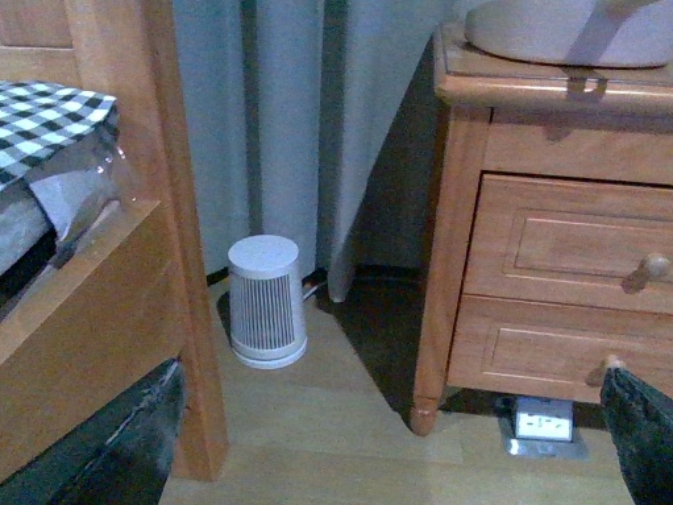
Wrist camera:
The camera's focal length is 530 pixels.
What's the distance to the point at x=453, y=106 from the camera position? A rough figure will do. ~50 centimeters
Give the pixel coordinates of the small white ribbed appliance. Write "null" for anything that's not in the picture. x=268, y=301
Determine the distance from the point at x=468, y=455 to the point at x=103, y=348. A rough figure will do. ~54 centimeters
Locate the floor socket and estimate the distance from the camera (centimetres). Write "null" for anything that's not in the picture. x=544, y=421, 72 centimeters
